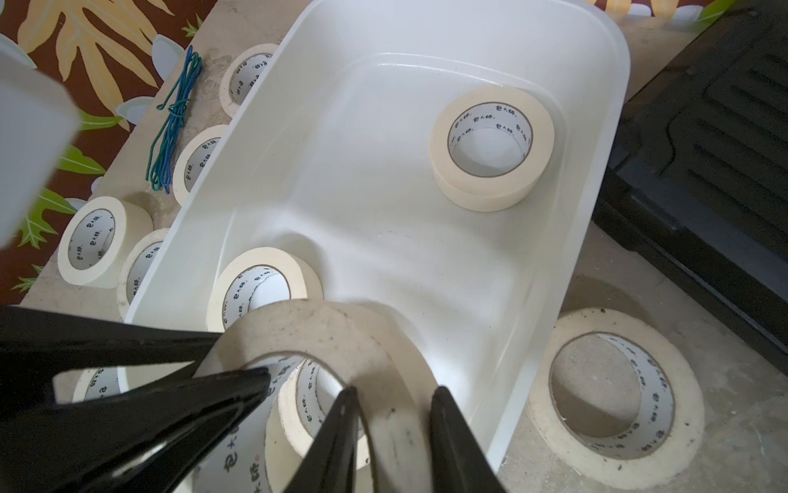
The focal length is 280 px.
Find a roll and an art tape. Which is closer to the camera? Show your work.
Roll: at (493, 132), depth: about 31.5 cm
Art tape: at (247, 67), depth: about 39.8 cm
Depths: 31.5 < 39.8
Closer: roll
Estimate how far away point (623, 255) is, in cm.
25.8
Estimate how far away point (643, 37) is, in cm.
32.4
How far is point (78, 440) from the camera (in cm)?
6.7
